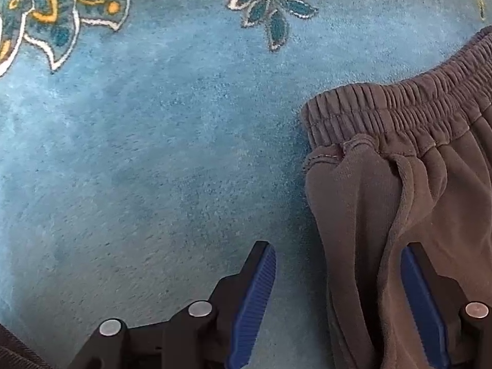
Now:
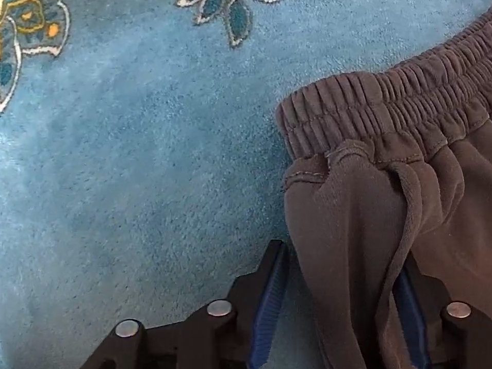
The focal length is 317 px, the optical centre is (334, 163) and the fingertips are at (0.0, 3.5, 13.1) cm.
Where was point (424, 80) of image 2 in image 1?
[418, 94]
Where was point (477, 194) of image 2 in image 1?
[456, 191]
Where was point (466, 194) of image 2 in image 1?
[447, 189]
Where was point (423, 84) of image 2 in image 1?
[418, 97]
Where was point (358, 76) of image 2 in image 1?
[369, 86]
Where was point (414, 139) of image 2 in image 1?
[409, 139]
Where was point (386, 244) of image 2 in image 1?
[385, 216]
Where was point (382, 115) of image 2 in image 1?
[386, 118]
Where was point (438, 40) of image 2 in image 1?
[433, 66]
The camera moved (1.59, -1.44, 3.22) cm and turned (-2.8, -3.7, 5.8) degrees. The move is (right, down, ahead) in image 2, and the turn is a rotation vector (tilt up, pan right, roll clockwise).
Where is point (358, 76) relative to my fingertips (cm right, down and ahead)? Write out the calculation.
Same point in image 1: (369, 86)
Lens distortion: small
Without the rotation = (369, 86) rotated by (2.8, 3.7, -5.8) degrees = (382, 64)
Parallax in x = 382 - 358 = 24 px
Pixels from centre = 382 - 334 = 48 px
Depth = (focal length * move right - pixels from centre * move ahead) / parallax = (317 * 1.59 - 48 * 3.22) / 24 = (504.03 - 154.56) / 24 = 349.47 / 24 = 14.6 cm
Right of the camera = (x - centre x) * depth / focal length = (358 - 334) * 14.6 / 317 = 1.1 cm
Down from the camera = (y - centre y) * depth / focal length = (76 - 163) * 14.6 / 317 = -4.0 cm
Offset = (right, down, depth) - fingertips = (1.1, -4.0, 14.6) - (0.0, 3.5, 13.1) = (1.1, -7.5, 1.5) cm
Is that point where the fingertips would close? no
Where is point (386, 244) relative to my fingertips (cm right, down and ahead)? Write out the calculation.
Same point in image 1: (385, 216)
Lens distortion: small
Without the rotation = (385, 216) rotated by (2.8, 3.7, -5.8) degrees = (410, 194)
Parallax in y = 194 - 244 = -50 px
Pixels from centre = 194 - 163 = 31 px
Depth = (focal length * move down - pixels from centre * move ahead) / parallax = (317 * (-1.44) - 31 * 3.22) / (-50) = (-456.48 - 99.82) / (-50) = -556.3 / (-50) = 11.1 cm
Right of the camera = (x - centre x) * depth / focal length = (386 - 334) * 11.1 / 317 = 1.8 cm
Down from the camera = (y - centre y) * depth / focal length = (244 - 163) * 11.1 / 317 = 2.8 cm
Offset = (right, down, depth) - fingertips = (1.8, 2.8, 11.1) - (0.0, 3.5, 13.1) = (1.8, -0.7, -2.0) cm
Is that point where the fingertips would close? maybe
